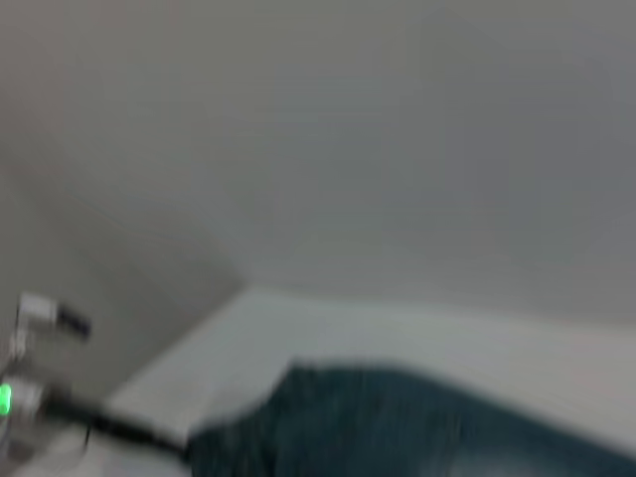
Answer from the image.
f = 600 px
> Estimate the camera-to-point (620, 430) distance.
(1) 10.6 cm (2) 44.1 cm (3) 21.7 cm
2
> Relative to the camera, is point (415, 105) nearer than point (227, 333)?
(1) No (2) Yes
2
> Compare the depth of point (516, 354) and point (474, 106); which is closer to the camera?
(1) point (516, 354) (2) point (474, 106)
2
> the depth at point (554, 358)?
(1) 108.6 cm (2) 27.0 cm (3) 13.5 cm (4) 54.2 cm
4
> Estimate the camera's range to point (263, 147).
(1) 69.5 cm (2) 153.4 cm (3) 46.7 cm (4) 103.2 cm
1
